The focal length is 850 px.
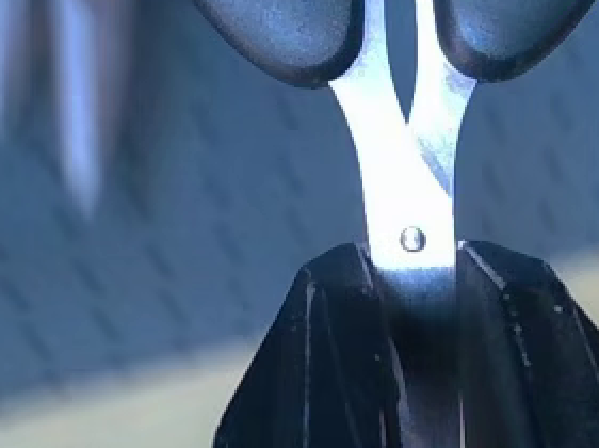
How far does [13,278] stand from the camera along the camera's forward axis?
0.908 ft

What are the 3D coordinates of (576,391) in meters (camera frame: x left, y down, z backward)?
(-0.024, 0.015, -0.073)

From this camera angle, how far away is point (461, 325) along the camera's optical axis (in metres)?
0.097

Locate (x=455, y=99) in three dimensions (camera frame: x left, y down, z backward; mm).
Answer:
(-19, -15, -101)

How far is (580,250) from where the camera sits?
1.105 ft

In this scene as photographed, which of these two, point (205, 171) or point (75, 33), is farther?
point (205, 171)

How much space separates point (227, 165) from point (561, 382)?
0.200m

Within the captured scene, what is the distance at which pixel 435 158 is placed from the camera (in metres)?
0.101

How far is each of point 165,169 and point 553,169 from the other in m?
0.141

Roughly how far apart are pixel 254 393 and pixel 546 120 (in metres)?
0.235

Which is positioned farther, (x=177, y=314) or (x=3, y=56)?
(x=177, y=314)

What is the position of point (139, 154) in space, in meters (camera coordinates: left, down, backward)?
(0.048, -0.021, -0.255)

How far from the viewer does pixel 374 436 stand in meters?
0.069

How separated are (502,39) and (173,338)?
0.232 m

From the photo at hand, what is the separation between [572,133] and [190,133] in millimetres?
137

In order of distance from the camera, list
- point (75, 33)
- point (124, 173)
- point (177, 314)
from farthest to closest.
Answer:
point (177, 314)
point (124, 173)
point (75, 33)

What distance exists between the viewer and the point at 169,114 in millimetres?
248

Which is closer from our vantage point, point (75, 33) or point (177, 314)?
point (75, 33)

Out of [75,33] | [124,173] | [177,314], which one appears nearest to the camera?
[75,33]

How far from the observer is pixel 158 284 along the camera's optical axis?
0.959 ft

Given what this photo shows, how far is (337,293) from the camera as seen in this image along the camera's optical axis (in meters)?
0.089

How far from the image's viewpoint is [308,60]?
101 mm

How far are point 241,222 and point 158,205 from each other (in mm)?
29
